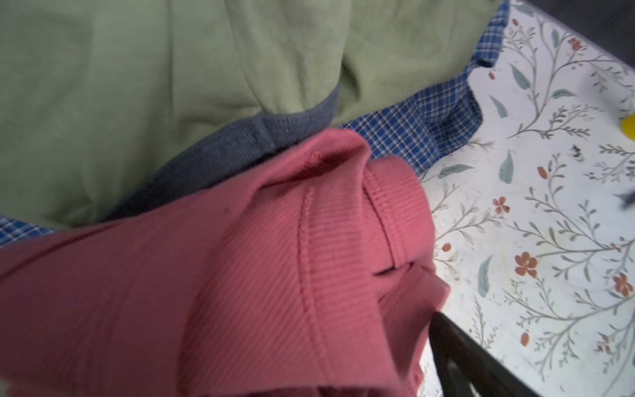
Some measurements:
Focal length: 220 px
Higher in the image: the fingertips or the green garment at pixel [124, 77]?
The green garment at pixel [124, 77]
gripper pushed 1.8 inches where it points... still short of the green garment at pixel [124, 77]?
No
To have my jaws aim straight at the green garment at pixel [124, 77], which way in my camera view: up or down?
Up
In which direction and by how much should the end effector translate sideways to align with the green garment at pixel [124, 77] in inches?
Left 2.4 inches
